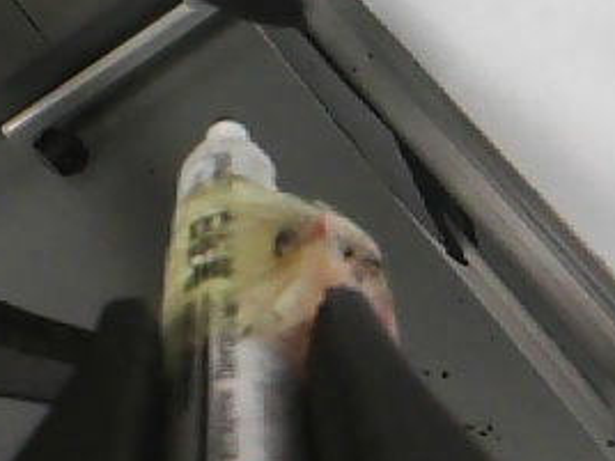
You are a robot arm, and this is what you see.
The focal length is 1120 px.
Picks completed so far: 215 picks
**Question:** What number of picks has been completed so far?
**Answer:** So far, 215 picks have been completed.

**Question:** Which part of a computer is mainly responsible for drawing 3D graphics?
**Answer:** The graphics card, or GPU

**Question:** Tell which is farther away: pixel (5, 51) or pixel (299, 324).
**Answer:** pixel (5, 51)

**Question:** Say the depth of the point near (232, 308).
**Answer:** about 0.109 metres

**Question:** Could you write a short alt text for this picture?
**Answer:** Two dark gripper fingers hold a colorful printed package with a white top above a gray floor.

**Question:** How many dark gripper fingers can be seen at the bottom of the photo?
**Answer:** Two fingers

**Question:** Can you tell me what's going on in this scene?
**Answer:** A gripper with two dark fingers is holding a package printed in yellow-green, orange and white, with a white tip at the top. Behind it is a gray floor with a metal bar at the upper left, and a pale surface with a gray edge runs along the right. The package looks a bit blurry.

**Question:** depth from camera for pixel (157, 363)
**Answer:** about 0.100 metres

**Question:** From where the camera is, is pixel (255, 276) the more distant one compared to pixel (63, 99)? (Y/N)
**Answer:** N

